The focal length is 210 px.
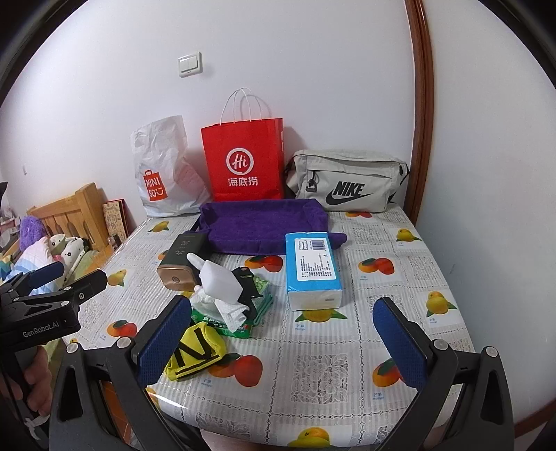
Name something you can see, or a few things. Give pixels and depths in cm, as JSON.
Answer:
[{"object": "blue tissue pack", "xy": [313, 269], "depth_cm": 36.1}]

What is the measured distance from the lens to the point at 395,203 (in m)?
0.691

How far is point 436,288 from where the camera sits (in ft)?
1.193

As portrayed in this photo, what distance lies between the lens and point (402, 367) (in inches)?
2.73

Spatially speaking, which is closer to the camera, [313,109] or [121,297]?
[121,297]

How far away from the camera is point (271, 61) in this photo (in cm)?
52.3

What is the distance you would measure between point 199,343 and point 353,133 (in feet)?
2.401

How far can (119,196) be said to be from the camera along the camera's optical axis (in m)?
0.819

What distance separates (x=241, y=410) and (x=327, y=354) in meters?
0.151

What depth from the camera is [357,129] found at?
63.6 centimetres

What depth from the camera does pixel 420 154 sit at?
61.5 centimetres

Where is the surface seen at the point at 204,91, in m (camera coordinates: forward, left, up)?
(0.581, 0.271, 0.504)

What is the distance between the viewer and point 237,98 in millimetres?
598

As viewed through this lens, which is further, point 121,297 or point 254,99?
point 254,99

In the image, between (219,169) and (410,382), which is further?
(219,169)

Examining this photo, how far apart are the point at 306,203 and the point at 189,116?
528 millimetres

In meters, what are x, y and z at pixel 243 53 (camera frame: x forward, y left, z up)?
(0.508, 0.130, 0.604)

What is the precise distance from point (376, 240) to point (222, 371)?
458mm
